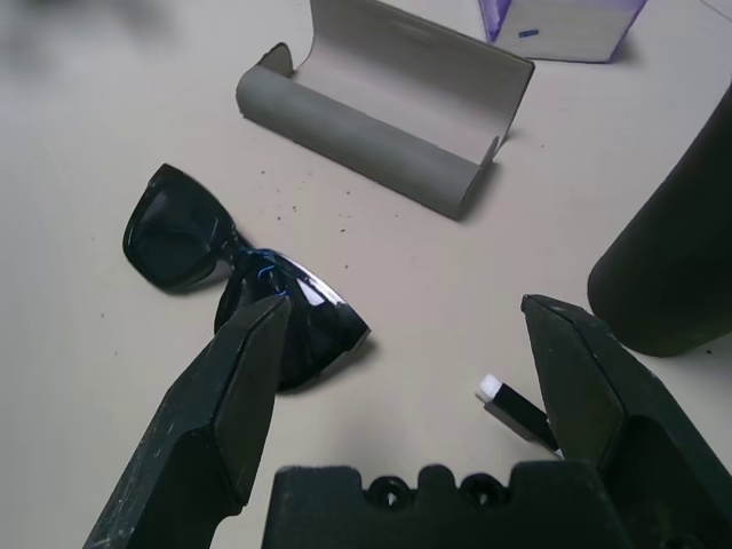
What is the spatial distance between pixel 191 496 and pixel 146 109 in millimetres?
266

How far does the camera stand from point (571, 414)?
9.5cm

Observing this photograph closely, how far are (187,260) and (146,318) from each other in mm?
32

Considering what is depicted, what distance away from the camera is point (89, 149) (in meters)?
0.257

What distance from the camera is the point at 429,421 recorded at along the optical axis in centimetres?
19.5

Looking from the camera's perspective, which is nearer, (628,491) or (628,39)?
(628,491)

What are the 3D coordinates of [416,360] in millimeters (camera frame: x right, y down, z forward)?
(25, 41, 208)

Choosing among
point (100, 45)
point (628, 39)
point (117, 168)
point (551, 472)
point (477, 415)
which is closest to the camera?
point (551, 472)

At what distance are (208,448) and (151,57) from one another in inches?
12.12

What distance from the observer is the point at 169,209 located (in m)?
0.222

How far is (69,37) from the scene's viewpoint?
0.307m

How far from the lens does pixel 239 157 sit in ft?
0.867

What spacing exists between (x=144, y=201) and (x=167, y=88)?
0.104 meters

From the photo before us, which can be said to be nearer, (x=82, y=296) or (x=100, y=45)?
(x=82, y=296)

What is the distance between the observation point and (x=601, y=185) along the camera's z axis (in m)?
0.275

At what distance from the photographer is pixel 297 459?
0.599 feet

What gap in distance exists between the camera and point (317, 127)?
26.0 cm

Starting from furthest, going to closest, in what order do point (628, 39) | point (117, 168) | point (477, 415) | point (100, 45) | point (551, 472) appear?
point (628, 39) > point (100, 45) > point (117, 168) > point (477, 415) > point (551, 472)

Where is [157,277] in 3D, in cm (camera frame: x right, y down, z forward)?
(-9.8, 0.3, 21.6)

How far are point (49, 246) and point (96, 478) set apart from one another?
0.385ft

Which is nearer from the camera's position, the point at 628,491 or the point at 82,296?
the point at 628,491

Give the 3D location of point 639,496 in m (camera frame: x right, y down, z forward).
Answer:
(0.047, 0.038, 0.075)
